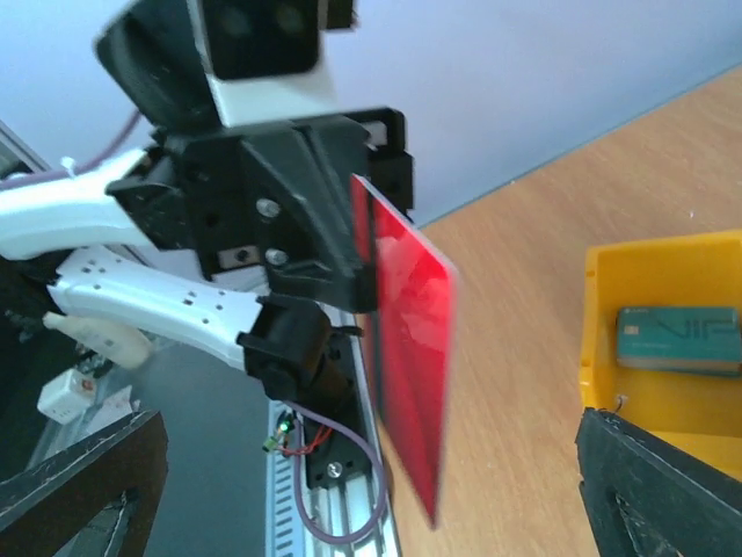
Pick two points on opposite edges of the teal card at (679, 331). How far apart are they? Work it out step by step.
Real size: about 5.7 cm
Endpoints: (679, 306), (679, 371)
Size in pixels = 371 - 306 = 65 px
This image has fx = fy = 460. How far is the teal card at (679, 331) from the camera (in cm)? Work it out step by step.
Depth = focal length * real size / size in pixels = 460 * 5.7 / 65 = 40.3 cm
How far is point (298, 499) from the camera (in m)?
0.45
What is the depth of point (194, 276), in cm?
74.9
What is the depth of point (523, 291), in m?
0.51
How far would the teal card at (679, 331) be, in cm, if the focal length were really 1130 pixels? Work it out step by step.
Depth = focal length * real size / size in pixels = 1130 * 5.7 / 65 = 99.1 cm
